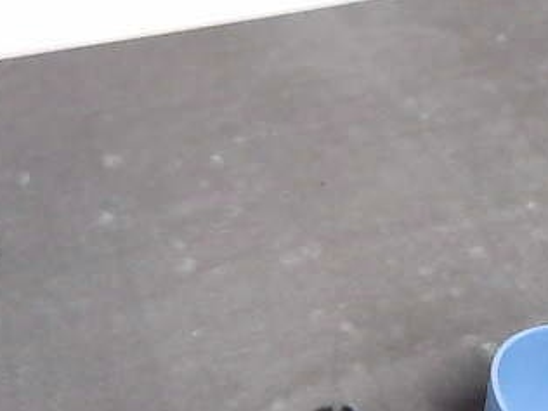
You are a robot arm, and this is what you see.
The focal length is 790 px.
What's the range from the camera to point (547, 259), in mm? 520
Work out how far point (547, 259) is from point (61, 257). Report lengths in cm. 32.8
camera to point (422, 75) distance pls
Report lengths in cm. 72.3
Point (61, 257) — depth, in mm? 543
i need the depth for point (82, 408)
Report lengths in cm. 44.1
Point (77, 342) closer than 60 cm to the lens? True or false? true
